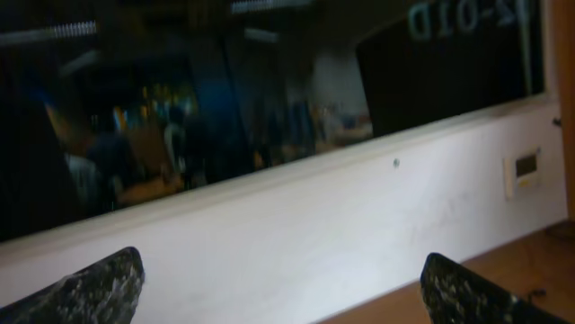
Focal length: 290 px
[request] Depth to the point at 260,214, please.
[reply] 643 millimeters.
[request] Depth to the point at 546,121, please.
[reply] 845 millimeters.
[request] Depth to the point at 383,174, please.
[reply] 713 millimeters.
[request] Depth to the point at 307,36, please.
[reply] 682 millimeters.
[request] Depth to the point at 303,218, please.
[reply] 670 millimeters.
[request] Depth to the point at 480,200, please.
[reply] 809 millimeters.
